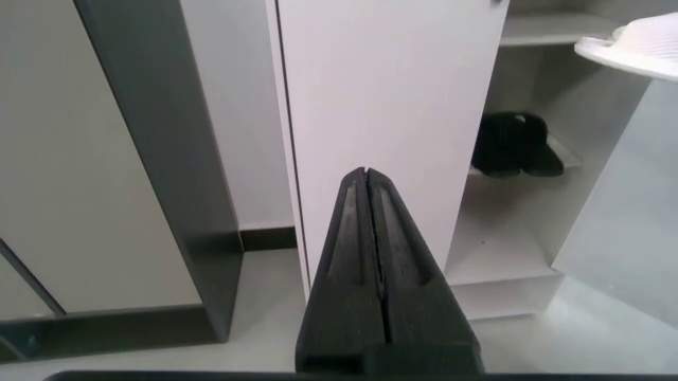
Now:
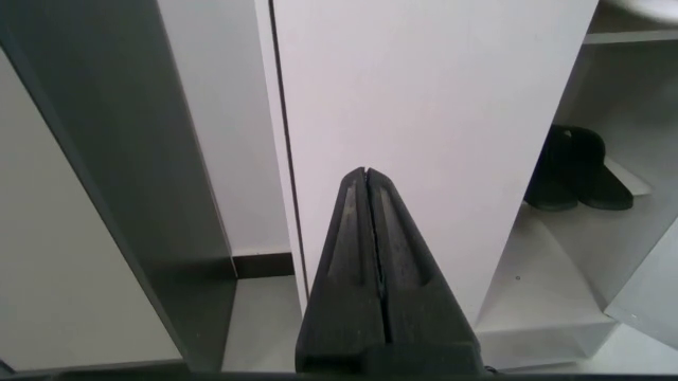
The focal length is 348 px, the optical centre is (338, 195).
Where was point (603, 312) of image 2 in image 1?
[550, 267]
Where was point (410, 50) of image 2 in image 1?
[376, 49]
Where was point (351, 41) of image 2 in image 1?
[334, 44]
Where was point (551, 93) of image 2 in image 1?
[481, 80]
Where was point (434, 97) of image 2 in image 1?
[396, 84]
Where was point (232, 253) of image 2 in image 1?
[239, 227]
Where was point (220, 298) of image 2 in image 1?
[230, 265]
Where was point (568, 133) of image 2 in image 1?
[521, 118]
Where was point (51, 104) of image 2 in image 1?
[119, 90]
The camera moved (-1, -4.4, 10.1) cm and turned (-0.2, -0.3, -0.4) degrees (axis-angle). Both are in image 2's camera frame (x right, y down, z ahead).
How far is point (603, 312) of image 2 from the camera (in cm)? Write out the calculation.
Same point in image 1: (550, 267)
Lens distortion: small
Without the rotation = (550, 267) rotated by (0.2, 0.3, 0.4) degrees = (552, 267)
Disparity in x = 552 - 603 = -51 px
Pixels from centre = 552 - 338 = 214 px
Depth = (focal length × move right - pixels from centre × move ahead) / disparity = (348 × (-1) - 214 × 10.1) / (-51) = (-348 - 2161.4) / (-51) = -2509.4 / (-51) = 49.2 cm
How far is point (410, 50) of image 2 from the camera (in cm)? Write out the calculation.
Same point in image 1: (376, 49)
Lens distortion: small
Without the rotation = (376, 49) rotated by (0.2, 0.3, 0.4) degrees = (379, 48)
Disparity in x = 379 - 410 = -31 px
Pixels from centre = 379 - 338 = 41 px
Depth = (focal length × move right - pixels from centre × move ahead) / disparity = (348 × (-1) - 41 × 10.1) / (-31) = (-348 - 414.1) / (-31) = -762.1 / (-31) = 24.6 cm
